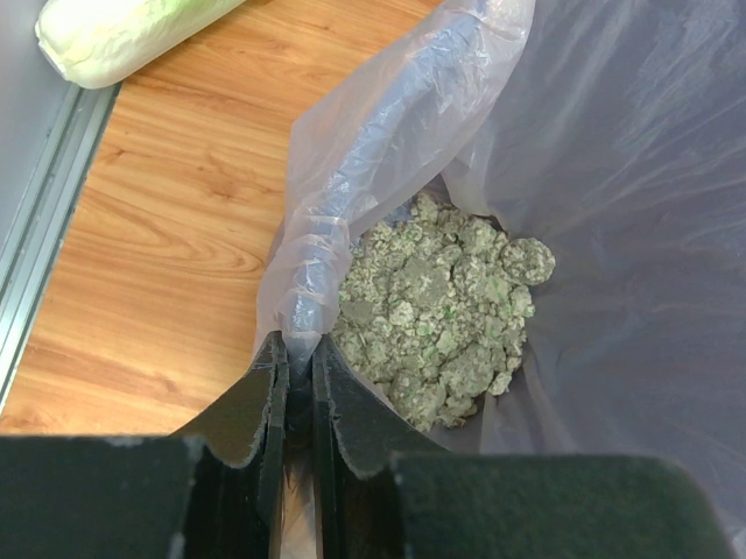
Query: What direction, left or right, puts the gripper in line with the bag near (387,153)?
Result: Right
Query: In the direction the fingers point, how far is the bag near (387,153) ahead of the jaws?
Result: About 3.6 cm
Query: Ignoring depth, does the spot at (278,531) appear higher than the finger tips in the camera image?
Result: No
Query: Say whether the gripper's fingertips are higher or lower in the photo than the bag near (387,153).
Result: Lower
